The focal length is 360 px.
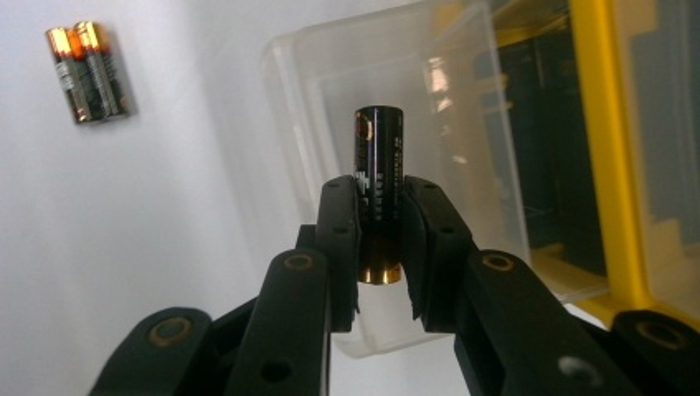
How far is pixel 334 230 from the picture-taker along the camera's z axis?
3.19 inches

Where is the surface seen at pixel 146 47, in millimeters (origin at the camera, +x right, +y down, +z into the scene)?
(-116, -86, 203)

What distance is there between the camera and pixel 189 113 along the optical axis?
0.211 meters

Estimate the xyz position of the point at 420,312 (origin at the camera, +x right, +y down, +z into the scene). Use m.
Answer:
(0.017, 0.027, 0.084)

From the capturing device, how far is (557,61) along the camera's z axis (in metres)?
0.199

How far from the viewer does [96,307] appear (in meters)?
0.218

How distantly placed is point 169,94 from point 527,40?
8.24 inches

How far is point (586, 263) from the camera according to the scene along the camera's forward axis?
0.160m

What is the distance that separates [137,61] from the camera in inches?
8.00

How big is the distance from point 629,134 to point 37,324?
311 mm

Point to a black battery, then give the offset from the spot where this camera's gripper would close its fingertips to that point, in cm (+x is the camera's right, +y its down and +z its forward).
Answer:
(377,165), offset (-0.1, -1.6, -1.1)

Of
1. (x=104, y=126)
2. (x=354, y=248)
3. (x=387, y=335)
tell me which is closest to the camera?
(x=354, y=248)

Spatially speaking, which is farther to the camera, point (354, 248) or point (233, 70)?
point (233, 70)

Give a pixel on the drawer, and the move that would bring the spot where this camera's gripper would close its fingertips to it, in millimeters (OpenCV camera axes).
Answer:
(331, 99), offset (-20, -66, 107)

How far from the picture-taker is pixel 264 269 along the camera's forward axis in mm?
229

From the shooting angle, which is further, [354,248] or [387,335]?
[387,335]

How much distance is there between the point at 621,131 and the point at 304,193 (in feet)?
0.529

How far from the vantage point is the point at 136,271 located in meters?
0.219

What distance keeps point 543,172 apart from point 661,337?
174mm
